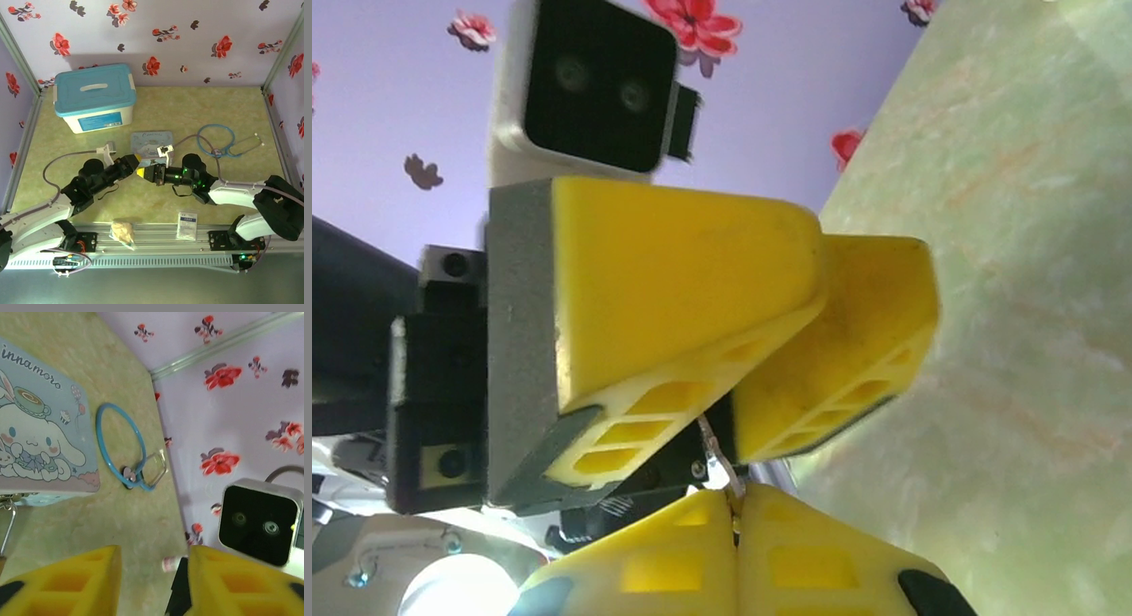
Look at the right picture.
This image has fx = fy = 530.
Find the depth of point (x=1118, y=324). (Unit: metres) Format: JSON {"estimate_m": 0.236}
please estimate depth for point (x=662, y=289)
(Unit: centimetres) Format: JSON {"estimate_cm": 6.6}
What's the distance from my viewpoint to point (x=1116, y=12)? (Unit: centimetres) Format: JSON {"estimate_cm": 31.9}
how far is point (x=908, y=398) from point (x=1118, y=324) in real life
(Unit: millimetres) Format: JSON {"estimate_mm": 131}
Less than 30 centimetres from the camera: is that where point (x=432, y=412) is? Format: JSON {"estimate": true}
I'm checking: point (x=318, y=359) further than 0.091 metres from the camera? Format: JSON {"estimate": true}
